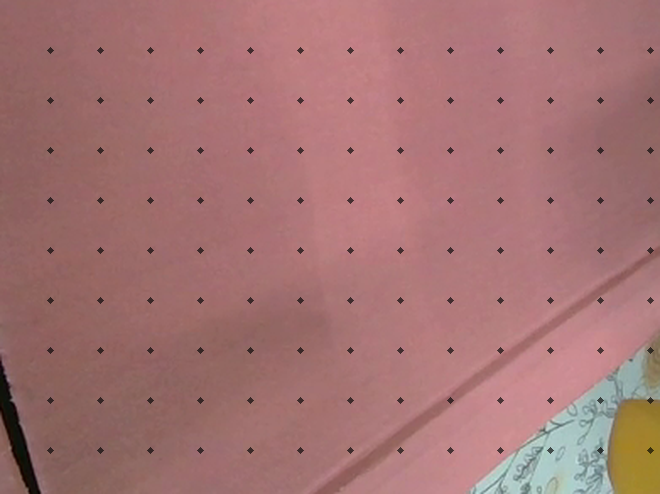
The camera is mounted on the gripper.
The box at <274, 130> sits 45 mm from the gripper's fingertips.
